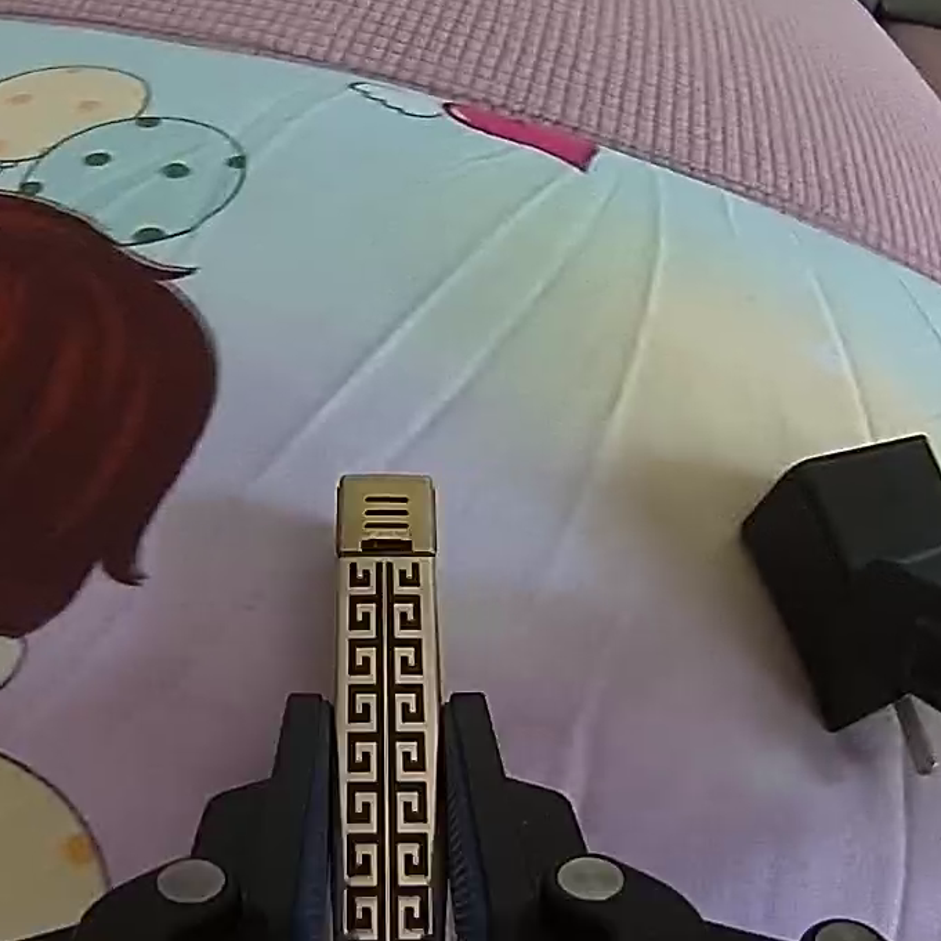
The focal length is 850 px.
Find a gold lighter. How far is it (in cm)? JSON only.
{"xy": [390, 853], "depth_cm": 10.3}
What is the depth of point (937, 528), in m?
0.143
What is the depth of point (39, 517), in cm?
14.5
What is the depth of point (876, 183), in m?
0.301
